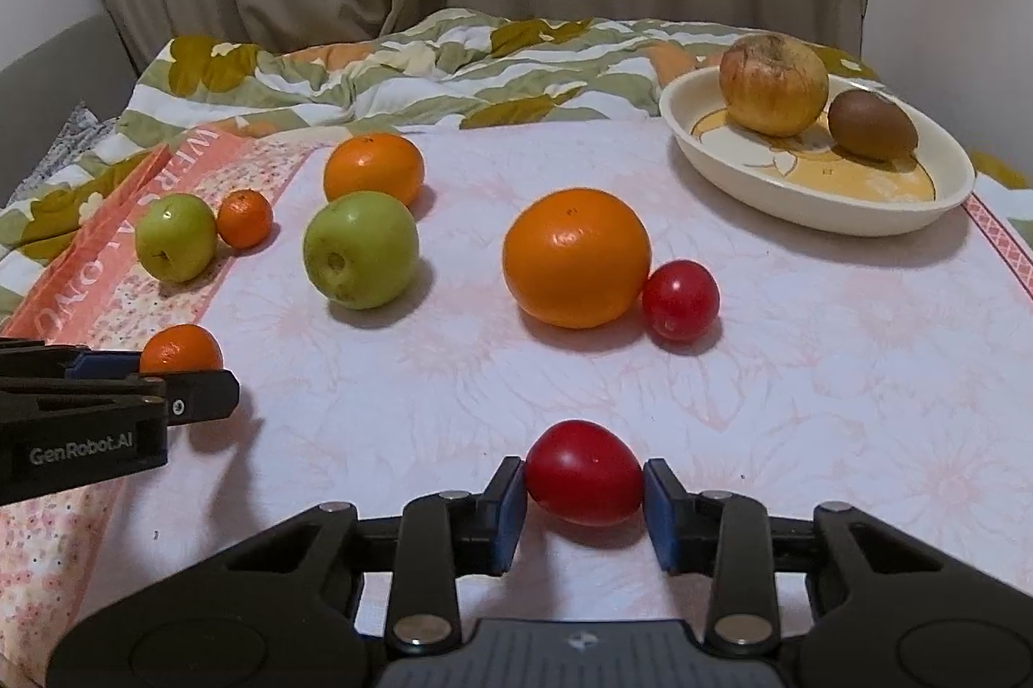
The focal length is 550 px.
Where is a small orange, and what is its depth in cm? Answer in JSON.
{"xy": [579, 249], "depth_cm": 20.0}
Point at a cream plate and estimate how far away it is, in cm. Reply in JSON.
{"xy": [815, 172], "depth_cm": 30.4}
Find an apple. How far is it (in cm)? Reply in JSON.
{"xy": [362, 239], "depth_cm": 21.5}
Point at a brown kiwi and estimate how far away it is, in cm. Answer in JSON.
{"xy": [868, 123], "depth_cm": 29.4}
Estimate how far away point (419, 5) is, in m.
1.22
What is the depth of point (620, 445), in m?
0.14
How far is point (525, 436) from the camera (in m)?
0.19
